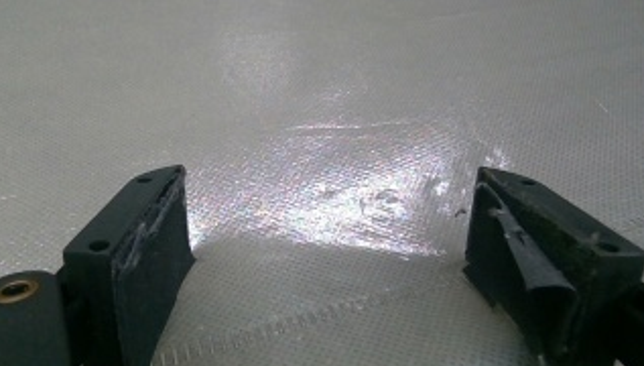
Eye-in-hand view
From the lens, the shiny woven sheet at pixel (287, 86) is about 8 in away.
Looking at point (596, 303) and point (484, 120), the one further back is point (484, 120).
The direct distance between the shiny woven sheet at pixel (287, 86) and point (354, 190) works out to 3 in.
